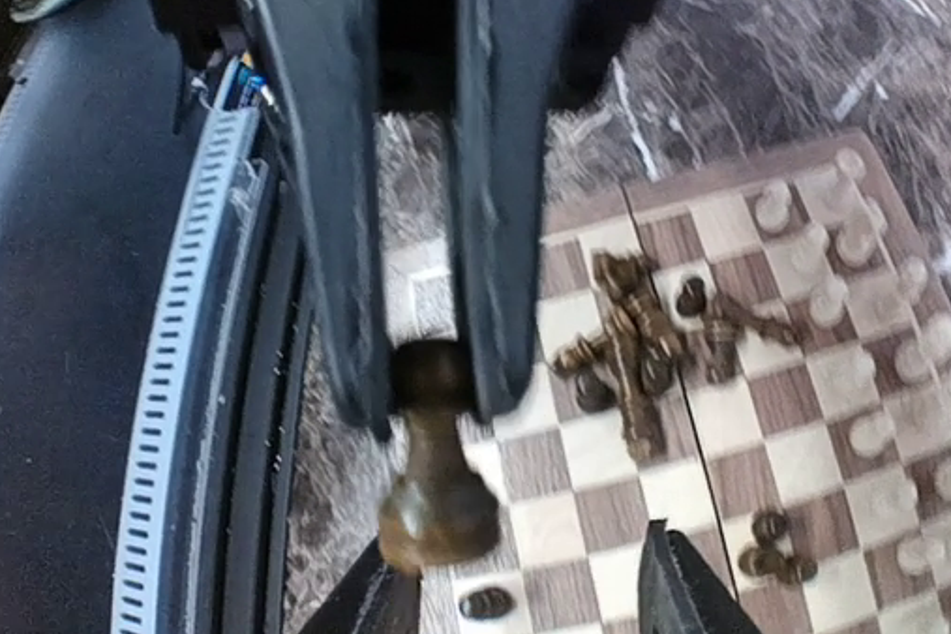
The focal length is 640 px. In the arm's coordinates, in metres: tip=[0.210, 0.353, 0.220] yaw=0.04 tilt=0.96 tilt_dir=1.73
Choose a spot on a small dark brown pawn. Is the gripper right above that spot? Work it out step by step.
Small dark brown pawn: pixel (488, 604)
Spot straight below the gripper: (528, 562)
Offset right in the image ≈ -0.044 m
Offset up in the image ≈ -0.018 m
Image right, in the arm's axes = (cos(yaw), sin(yaw)) = (cos(0.04), sin(0.04)) = (0.999, 0.040)
Image up, in the arm's axes = (-sin(yaw), cos(yaw)) = (-0.040, 0.999)
Move = offset right × image right + offset up × image up = -0.044 × (0.999, 0.040) + (-0.018) × (-0.040, 0.999) = (-0.043, -0.020) m
Goal = tip + move = (0.210, 0.353) + (-0.043, -0.020) = (0.167, 0.333) m
Distance to move = √((-0.043)² + (-0.020)²) = 0.047 m
Lined up (within 0.02 m)? 0.047 ≥ 0.02, so no
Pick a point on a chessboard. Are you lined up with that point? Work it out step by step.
Chessboard: pixel (858, 430)
Spot straight below the gripper: (528, 562)
Offset right in the image ≈ 0.118 m
Offset up in the image ≈ 0.046 m
Image right, in the arm's axes = (cos(yaw), sin(yaw)) = (cos(0.04), sin(0.04)) = (0.999, 0.040)
Image up, in the arm's axes = (-sin(yaw), cos(yaw)) = (-0.040, 0.999)
Move = offset right × image right + offset up × image up = 0.118 × (0.999, 0.040) + 0.046 × (-0.040, 0.999) = (0.116, 0.051) m
Goal = tip + move = (0.210, 0.353) + (0.116, 0.051) = (0.326, 0.404) m
Distance to move = √(0.116² + 0.051²) = 0.127 m
Lined up (within 0.02 m)? 0.127 ≥ 0.02, so no
